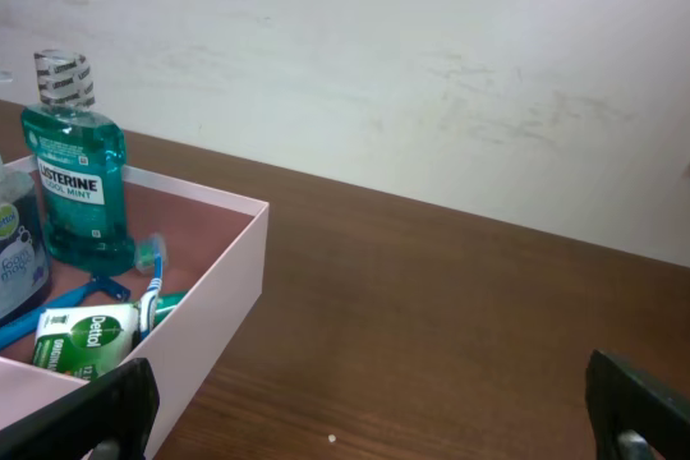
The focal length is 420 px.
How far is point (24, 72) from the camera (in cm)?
64.3
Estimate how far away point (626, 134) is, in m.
0.54
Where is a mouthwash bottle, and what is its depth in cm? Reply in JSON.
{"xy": [73, 138], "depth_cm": 29.1}
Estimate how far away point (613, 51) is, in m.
0.49
